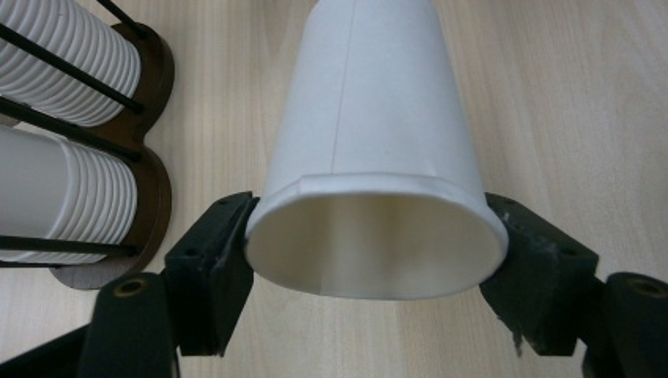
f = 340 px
**What's the camera's distance to the cup at (371, 158)?
[A] 0.061 m
[B] 0.038 m
[C] 0.024 m**
[A] 0.061 m

**How far back from the lens is the holder at (153, 181)?
[A] 0.070 m
[B] 0.227 m
[C] 0.126 m**
[B] 0.227 m

**What's the camera-distance offset of the surface at (492, 129) beyond the surface at (224, 270)?
[A] 0.054 m
[B] 0.012 m
[C] 0.114 m
[D] 0.026 m**
[C] 0.114 m

**Is it the surface at (593, 137) or the surface at (156, 49) that's farther from the camera?
[A] the surface at (593, 137)
[B] the surface at (156, 49)**
[B] the surface at (156, 49)

**Which one is less deep in the scene, the surface at (96, 263) or the surface at (303, 333)?
[A] the surface at (96, 263)
[B] the surface at (303, 333)**
[B] the surface at (303, 333)

**Tell me the distance between the cup at (371, 158) and the surface at (96, 263).
[A] 0.474 m
[B] 0.237 m**
[B] 0.237 m

**Need depth of the surface at (416, 59) from the camera.
[A] 0.175 m
[B] 0.080 m**
[B] 0.080 m

